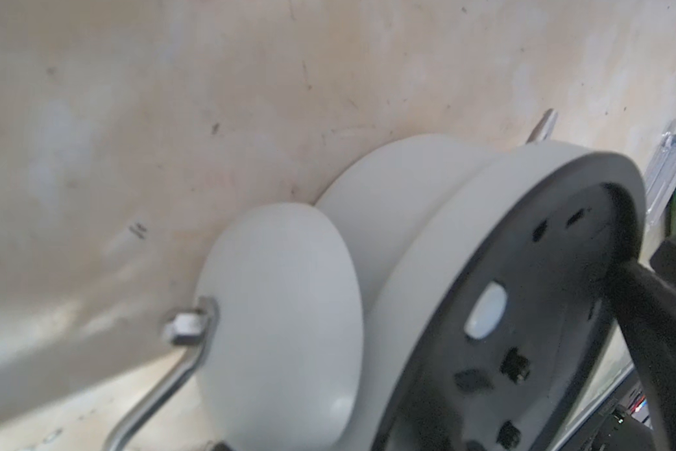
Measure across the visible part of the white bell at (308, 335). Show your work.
Actual size ≈ 3.0 cm
Edges: (210, 334), (362, 337)
Apparent size = √((362 - 210)² + (337 - 334)²) = 152 px
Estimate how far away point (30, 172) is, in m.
0.074
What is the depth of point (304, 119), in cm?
10.5
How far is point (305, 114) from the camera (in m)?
0.105
